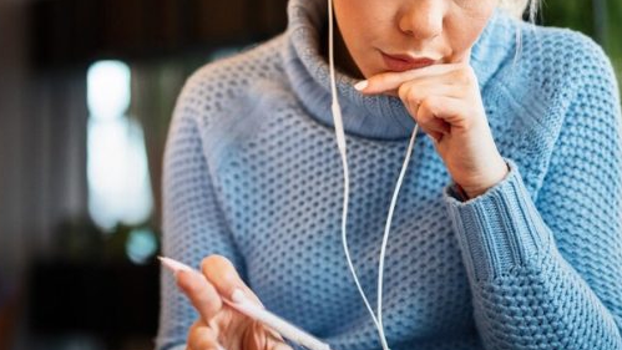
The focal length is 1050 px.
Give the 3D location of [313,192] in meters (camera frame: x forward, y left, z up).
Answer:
(1.14, 0.00, -0.02)

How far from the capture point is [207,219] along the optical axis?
119 cm

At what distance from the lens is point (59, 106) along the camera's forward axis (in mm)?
4064

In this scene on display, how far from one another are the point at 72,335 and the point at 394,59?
3.24m

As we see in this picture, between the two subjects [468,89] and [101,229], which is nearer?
[468,89]

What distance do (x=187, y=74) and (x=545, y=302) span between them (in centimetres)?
276

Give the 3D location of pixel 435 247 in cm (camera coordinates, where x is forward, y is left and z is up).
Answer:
(107, -12, -7)

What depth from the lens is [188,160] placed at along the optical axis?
47.9 inches

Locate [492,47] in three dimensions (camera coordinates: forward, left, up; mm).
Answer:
(1069, -183, 128)

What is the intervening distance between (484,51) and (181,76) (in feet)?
9.04

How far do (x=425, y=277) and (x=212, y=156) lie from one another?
0.94ft

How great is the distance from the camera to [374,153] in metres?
1.11

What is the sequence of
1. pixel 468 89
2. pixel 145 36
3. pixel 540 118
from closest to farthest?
1. pixel 468 89
2. pixel 540 118
3. pixel 145 36

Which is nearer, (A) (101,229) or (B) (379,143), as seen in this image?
(B) (379,143)

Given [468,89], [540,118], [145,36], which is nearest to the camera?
[468,89]

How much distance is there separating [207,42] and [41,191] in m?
0.95

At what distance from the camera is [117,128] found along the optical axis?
154 inches

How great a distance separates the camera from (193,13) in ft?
12.0

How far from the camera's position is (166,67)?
3.82 metres

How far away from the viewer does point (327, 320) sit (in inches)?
44.3

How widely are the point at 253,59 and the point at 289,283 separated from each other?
29cm

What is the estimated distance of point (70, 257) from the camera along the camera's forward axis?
13.1 feet

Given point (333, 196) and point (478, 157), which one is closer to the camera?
point (478, 157)
